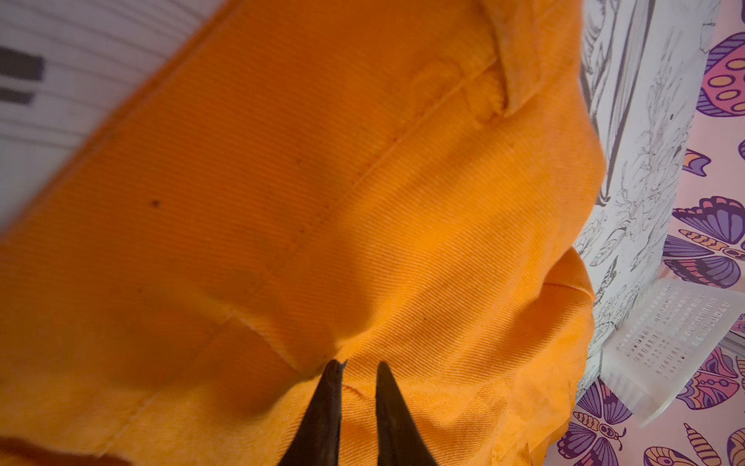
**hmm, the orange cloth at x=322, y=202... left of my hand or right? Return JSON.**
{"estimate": "left"}

